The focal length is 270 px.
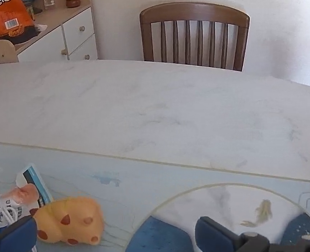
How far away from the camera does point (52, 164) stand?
1.130 feet

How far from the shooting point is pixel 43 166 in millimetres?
341

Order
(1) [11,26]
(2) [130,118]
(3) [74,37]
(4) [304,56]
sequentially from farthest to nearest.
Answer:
(4) [304,56] > (3) [74,37] > (1) [11,26] > (2) [130,118]

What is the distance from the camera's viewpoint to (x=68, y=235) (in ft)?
0.749

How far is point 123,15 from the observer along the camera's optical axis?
1137 mm

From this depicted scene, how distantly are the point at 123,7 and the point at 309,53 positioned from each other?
86.3cm

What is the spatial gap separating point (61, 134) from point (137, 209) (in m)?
0.182

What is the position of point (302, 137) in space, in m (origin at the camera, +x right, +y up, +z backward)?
(0.240, -0.012, -0.390)

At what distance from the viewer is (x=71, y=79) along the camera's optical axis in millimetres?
545

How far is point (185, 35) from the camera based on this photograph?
109.8cm

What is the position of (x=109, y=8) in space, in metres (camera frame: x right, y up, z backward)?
(-0.190, 0.537, -1.125)

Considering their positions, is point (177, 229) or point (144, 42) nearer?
point (177, 229)

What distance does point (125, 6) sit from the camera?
111.0 centimetres

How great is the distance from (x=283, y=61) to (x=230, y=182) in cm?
101.8

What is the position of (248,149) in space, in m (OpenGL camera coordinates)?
(0.134, -0.030, -0.368)

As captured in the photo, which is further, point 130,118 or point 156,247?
point 130,118

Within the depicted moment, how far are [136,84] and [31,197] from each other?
0.298m

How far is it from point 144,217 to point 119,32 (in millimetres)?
1064

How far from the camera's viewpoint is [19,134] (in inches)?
15.69

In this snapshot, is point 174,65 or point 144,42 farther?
point 144,42

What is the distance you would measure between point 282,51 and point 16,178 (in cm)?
116.7

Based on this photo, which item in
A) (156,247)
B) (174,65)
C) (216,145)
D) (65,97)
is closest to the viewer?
(156,247)

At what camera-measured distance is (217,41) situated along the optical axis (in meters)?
1.096
